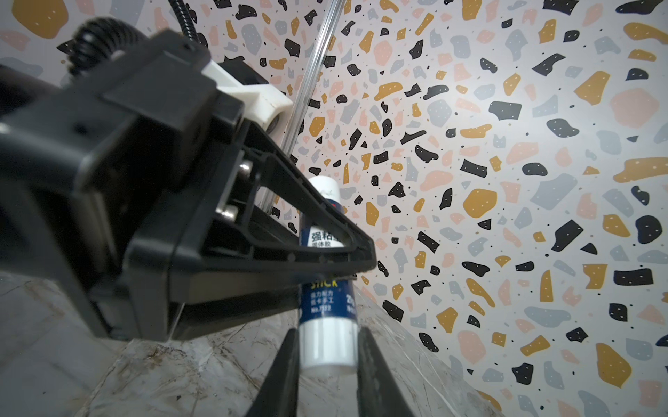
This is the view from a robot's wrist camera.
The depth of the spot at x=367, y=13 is 673 mm.
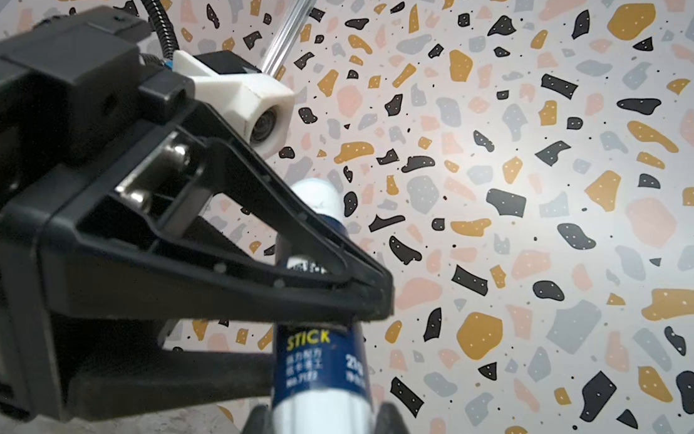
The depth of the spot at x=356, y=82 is 816 mm.
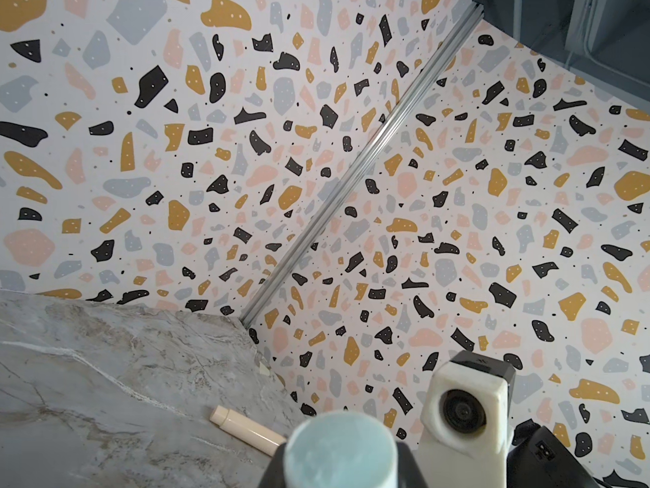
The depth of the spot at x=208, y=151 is 613 mm.
